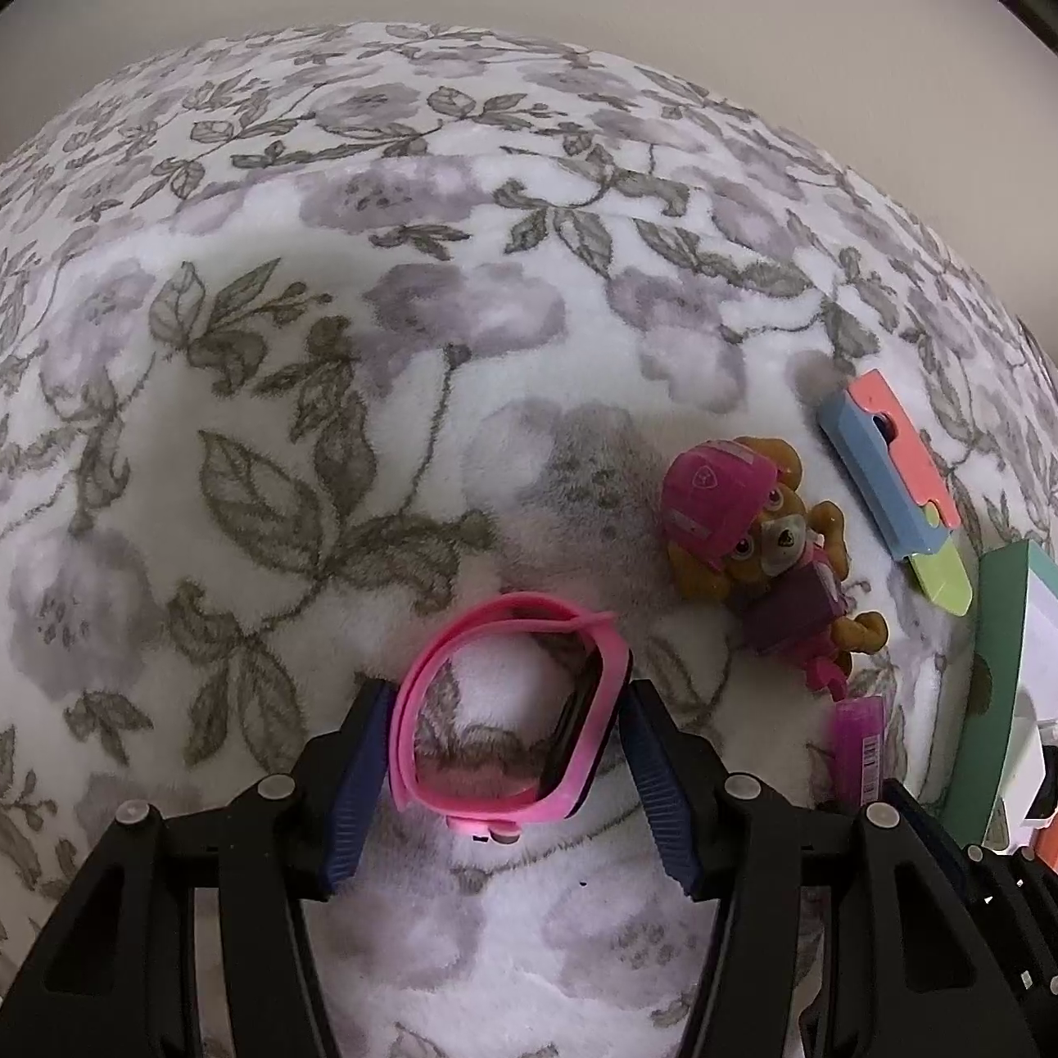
Between the pink watch and the floral bedspread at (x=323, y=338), what's closest to the camera? the pink watch
Would the pink watch make it through a 7 centimetres-wide passage? yes
